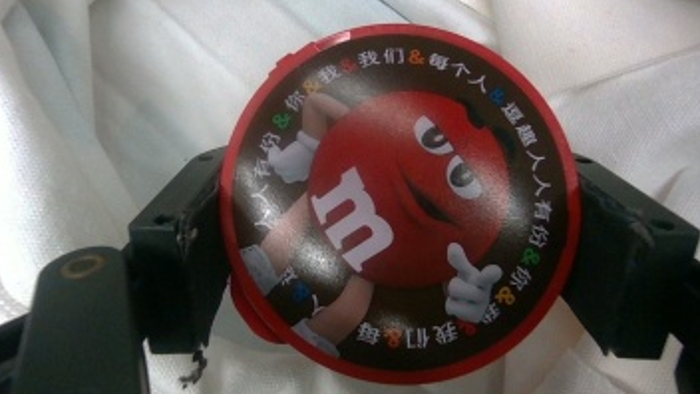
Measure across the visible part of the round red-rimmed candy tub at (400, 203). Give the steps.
Physical size ≈ 6.6 cm
Edge pixels: (221, 203), (577, 203)
Size in pixels = 577 − 221 = 356 px
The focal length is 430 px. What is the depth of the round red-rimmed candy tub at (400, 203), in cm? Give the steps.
Depth = focal length × physical size / size in pixels = 430 × 6.6 / 356 = 8.0 cm
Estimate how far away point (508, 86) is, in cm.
8.1
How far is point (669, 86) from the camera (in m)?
0.115
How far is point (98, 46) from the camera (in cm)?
17.5
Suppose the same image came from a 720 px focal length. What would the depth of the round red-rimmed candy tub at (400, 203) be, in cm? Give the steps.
Depth = focal length × physical size / size in pixels = 720 × 6.6 / 356 = 13.3 cm
